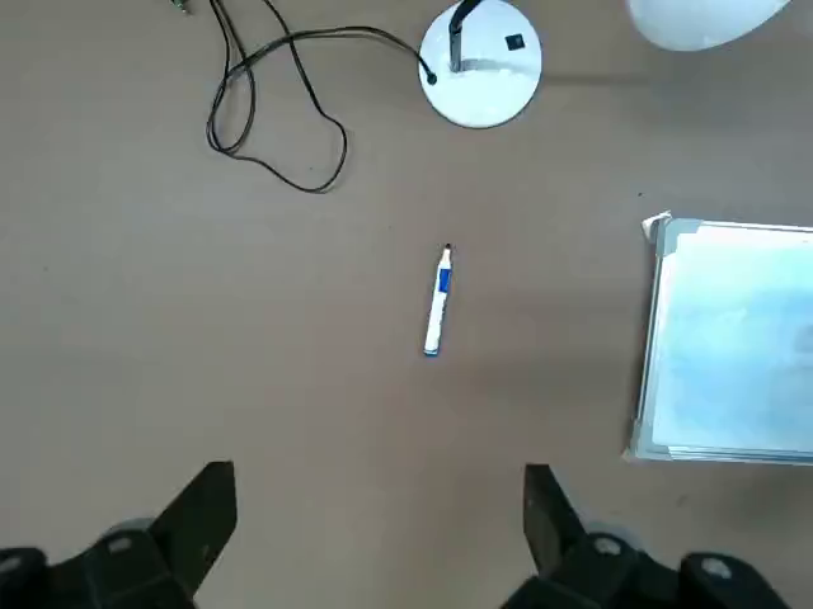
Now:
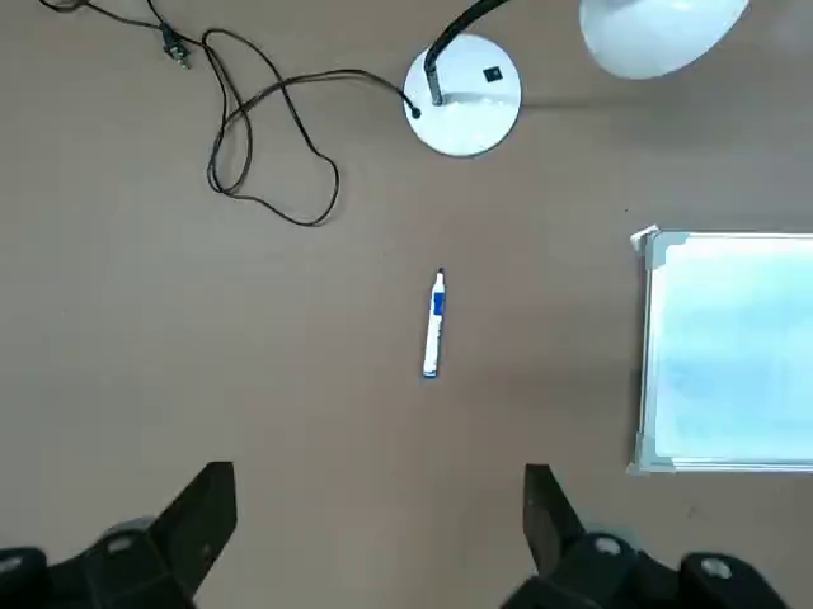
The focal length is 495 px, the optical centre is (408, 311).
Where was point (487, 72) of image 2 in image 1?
[509, 40]
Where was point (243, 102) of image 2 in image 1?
[247, 55]
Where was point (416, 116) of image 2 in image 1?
[431, 81]
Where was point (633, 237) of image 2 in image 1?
[644, 223]
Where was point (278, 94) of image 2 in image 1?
[285, 49]
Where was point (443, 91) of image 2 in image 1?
[463, 57]
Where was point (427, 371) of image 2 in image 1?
[428, 349]
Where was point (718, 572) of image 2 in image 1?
on the gripper
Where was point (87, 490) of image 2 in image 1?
[67, 457]
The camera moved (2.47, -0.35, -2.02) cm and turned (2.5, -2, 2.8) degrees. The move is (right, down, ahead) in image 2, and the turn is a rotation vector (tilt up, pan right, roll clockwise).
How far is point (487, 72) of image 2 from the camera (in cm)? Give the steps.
In image 1: (509, 40)
Lens distortion: small
Without the rotation = (509, 40) rotated by (-2.5, 2, -2.8) degrees = (512, 61)
Shift in x = 512 - 487 = 25 px
Pixels from centre = 512 - 408 = 104 px
Depth = (focal length * move right - pixels from centre * move ahead) / shift = (495 * 2.47 - 104 * (-2.02)) / 25 = (1222.65 - (-210.08)) / 25 = 1432.73 / 25 = 57.3 cm
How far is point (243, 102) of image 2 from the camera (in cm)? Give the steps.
In image 1: (247, 55)
Lens distortion: small
Without the rotation = (247, 55) rotated by (-2.5, 2, -2.8) degrees = (258, 92)
Shift in x = 258 - 243 = 15 px
Pixels from centre = 258 - 408 = -150 px
Depth = (focal length * move right - pixels from centre * move ahead) / shift = (495 * 2.47 - (-150) * (-2.02)) / 15 = (1222.65 - 303) / 15 = 919.65 / 15 = 61.3 cm
